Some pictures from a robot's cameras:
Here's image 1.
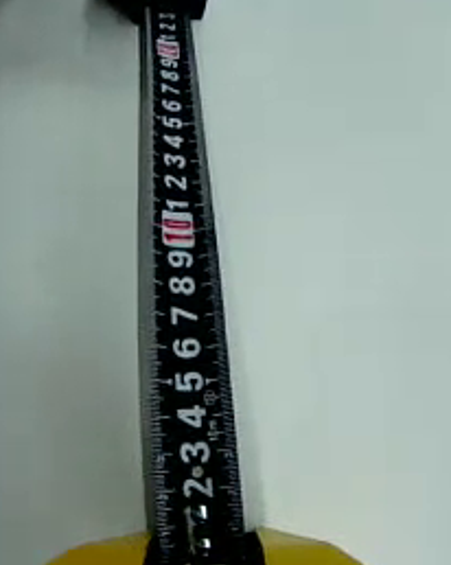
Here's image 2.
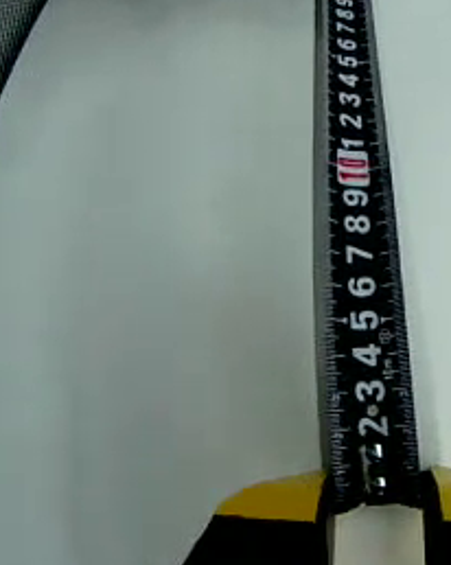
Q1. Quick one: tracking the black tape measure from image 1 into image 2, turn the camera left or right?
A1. Right.

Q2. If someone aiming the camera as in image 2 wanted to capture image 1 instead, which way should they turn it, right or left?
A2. Right.

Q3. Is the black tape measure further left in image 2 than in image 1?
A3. No.

